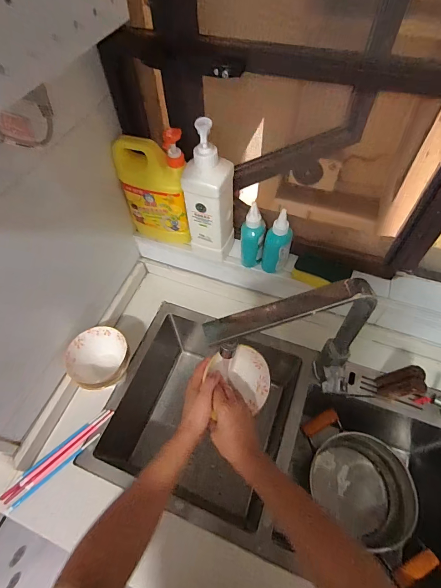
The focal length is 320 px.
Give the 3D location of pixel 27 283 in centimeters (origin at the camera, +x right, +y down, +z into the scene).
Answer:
(-35.3, -1.9, 57.7)

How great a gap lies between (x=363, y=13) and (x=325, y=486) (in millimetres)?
1098

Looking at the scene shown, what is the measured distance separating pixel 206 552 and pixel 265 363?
33.2 cm

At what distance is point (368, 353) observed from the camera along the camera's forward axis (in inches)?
28.55

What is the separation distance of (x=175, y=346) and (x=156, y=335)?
5.37 inches

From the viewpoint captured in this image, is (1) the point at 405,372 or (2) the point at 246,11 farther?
(2) the point at 246,11

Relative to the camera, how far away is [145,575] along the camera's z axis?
1.658ft

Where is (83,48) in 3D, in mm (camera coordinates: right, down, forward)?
(-122, -218, 286)

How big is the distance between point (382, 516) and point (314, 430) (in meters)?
0.250

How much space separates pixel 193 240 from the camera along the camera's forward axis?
699mm

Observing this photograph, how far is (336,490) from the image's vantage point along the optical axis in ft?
2.450

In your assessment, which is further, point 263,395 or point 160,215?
point 160,215

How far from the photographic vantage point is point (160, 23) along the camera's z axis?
20.31 inches

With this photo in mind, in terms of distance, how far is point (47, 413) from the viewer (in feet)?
2.092

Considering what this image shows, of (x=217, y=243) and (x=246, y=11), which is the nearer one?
(x=217, y=243)

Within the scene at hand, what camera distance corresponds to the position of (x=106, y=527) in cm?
37.3

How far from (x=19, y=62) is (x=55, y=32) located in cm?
4.6

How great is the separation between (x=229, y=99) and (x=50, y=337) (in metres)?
0.754

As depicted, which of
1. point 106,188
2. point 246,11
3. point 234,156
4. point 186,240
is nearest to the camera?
point 106,188

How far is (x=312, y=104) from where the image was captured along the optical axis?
2.979ft

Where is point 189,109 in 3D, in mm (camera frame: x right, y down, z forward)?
(-61, -352, 617)

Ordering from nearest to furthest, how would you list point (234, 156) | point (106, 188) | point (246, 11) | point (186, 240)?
point (106, 188) → point (186, 240) → point (234, 156) → point (246, 11)

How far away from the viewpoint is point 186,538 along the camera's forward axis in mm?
540
